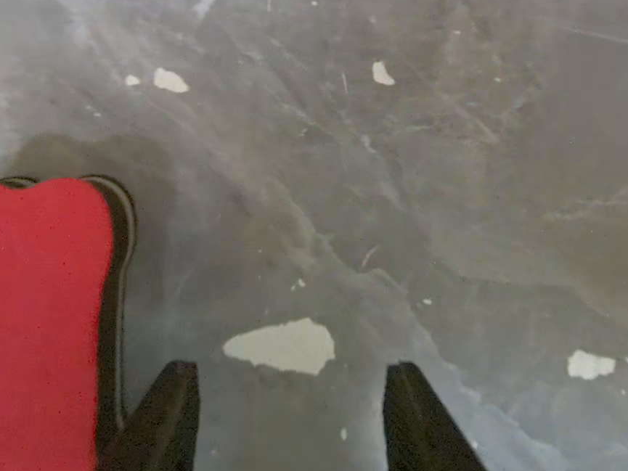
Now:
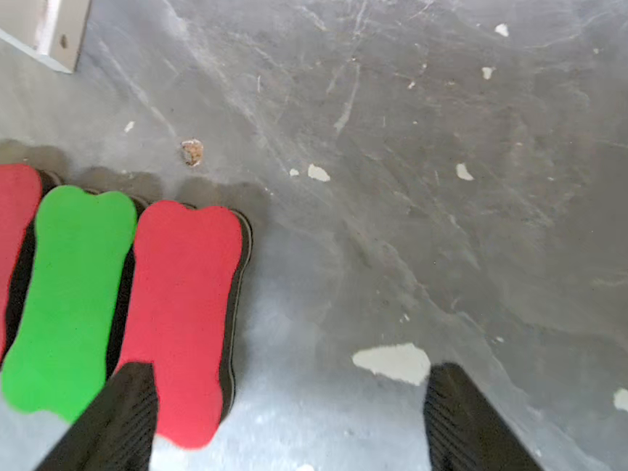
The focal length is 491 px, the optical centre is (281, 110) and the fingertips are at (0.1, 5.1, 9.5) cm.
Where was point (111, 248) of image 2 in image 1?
out of view
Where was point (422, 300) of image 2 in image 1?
[323, 257]
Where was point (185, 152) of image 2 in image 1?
out of view
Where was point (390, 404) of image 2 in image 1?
[277, 405]
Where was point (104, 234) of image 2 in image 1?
out of view
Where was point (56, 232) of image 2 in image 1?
out of view
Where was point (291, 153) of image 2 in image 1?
[127, 51]
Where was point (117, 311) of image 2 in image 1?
out of view
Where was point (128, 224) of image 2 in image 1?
out of view
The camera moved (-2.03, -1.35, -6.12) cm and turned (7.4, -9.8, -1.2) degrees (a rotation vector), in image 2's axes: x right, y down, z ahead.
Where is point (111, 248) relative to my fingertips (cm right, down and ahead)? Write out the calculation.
In image 1: out of view, so can't triangulate
Depth by eye ≈ 16.9 cm
Right of the camera ≈ -5.9 cm
Down from the camera ≈ 4.5 cm
Offset = (right, down, depth) - fingertips = (-5.9, 4.5, 16.9) - (0.1, 5.1, 9.5) = (-6.0, -0.6, 7.4) cm
Between the fingers? no
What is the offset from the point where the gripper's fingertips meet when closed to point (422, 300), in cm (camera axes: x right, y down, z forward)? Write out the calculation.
In image 1: (323, 257)
Lens distortion: small, but non-square pixels can throw off triangulation
Depth by eye ≈ 17.2 cm
Right of the camera ≈ 4.9 cm
Down from the camera ≈ 6.2 cm
Offset = (right, down, depth) - fingertips = (4.9, 6.2, 17.2) - (0.1, 5.1, 9.5) = (4.8, 1.1, 7.7) cm
Between the fingers? no
